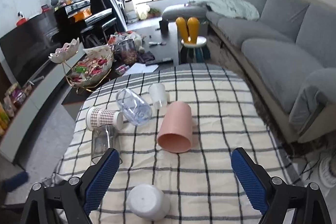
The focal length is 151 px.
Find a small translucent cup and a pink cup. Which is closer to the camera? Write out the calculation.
Small translucent cup: at (158, 93), depth ~ 41.9 cm
Pink cup: at (176, 127), depth ~ 29.3 cm
Comparison: 29.3 < 41.9
Answer: pink cup
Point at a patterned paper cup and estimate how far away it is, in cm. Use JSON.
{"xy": [103, 118], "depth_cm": 35.9}
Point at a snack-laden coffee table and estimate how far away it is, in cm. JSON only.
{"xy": [167, 45], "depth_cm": 100.3}
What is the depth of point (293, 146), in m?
0.707
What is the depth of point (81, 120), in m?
0.441
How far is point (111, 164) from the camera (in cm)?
9.4
